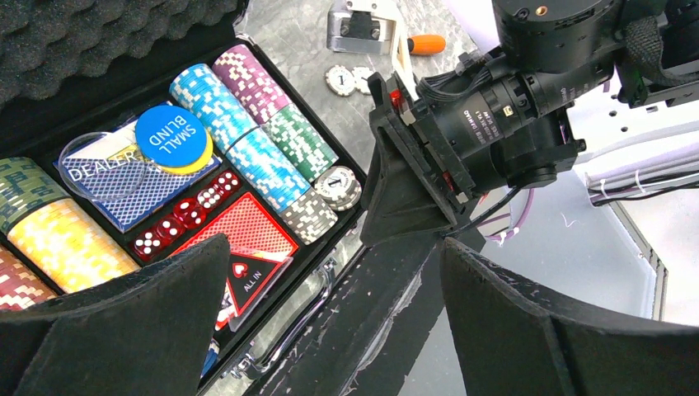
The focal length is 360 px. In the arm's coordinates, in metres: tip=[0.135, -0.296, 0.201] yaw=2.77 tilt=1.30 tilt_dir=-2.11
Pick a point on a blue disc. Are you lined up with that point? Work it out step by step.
Blue disc: pixel (171, 134)
Where the gripper would land if lowered vertically: (237, 283)
Error right in the picture ≈ -0.066 m
Error up in the picture ≈ 0.105 m
Picture right, in the arm's axes = (cos(yaw), sin(yaw)) = (cos(2.77), sin(2.77)) = (-0.932, 0.363)
Picture up, in the arm's axes = (-sin(yaw), cos(yaw)) = (-0.363, -0.932)
Move = error right * picture right + error up * picture up = -0.066 * (-0.932, 0.363) + 0.105 * (-0.363, -0.932) = (0.023, -0.122) m
Target = tip + move = (0.135, -0.296) + (0.023, -0.122) = (0.158, -0.418) m
Length of the move = sqrt(0.023^2 + (-0.122)^2) = 0.124 m
Lined up (within 0.02 m)? 0.124 >= 0.02, so no
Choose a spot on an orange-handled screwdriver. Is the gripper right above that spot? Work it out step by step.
Orange-handled screwdriver: pixel (428, 44)
Where the gripper would land if lowered vertically: (237, 283)
Error right in the picture ≈ 0.226 m
Error up in the picture ≈ 0.354 m
Picture right, in the arm's axes = (cos(yaw), sin(yaw)) = (cos(2.77), sin(2.77)) = (-0.932, 0.363)
Picture up, in the arm's axes = (-sin(yaw), cos(yaw)) = (-0.363, -0.932)
Move = error right * picture right + error up * picture up = 0.226 * (-0.932, 0.363) + 0.354 * (-0.363, -0.932) = (-0.339, -0.248) m
Target = tip + move = (0.135, -0.296) + (-0.339, -0.248) = (-0.204, -0.544) m
Length of the move = sqrt((-0.339)^2 + (-0.248)^2) = 0.420 m
Lined up (within 0.02 m)? 0.420 >= 0.02, so no
